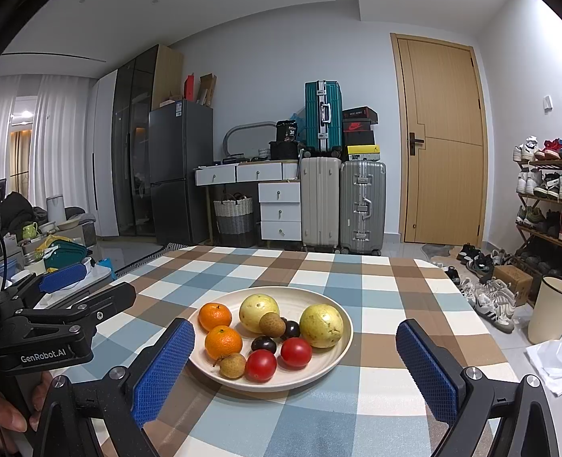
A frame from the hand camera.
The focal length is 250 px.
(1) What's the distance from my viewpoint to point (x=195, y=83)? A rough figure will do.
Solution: Approx. 261 cm.
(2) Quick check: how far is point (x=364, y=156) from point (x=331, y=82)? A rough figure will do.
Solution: Approx. 70 cm.
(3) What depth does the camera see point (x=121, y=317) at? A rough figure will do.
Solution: Approx. 32 cm.
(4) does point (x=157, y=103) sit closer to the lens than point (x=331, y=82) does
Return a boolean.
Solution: False
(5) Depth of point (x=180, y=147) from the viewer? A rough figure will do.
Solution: Approx. 223 cm.
